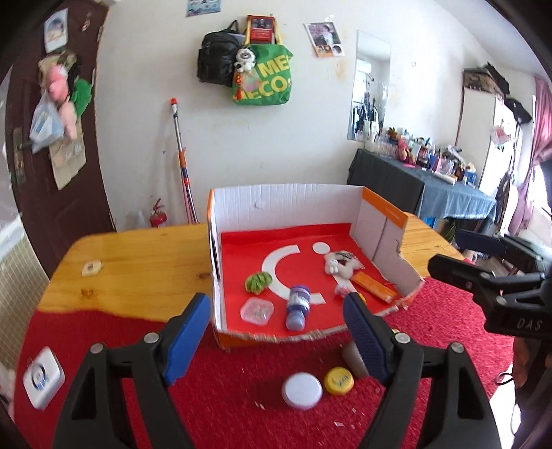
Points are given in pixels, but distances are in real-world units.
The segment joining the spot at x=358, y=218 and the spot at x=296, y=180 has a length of 1.073 metres.
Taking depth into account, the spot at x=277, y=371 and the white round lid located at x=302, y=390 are 0.037 metres apart.
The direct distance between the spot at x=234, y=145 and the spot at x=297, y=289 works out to 1.170 metres.
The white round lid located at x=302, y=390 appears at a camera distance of 0.169 metres.
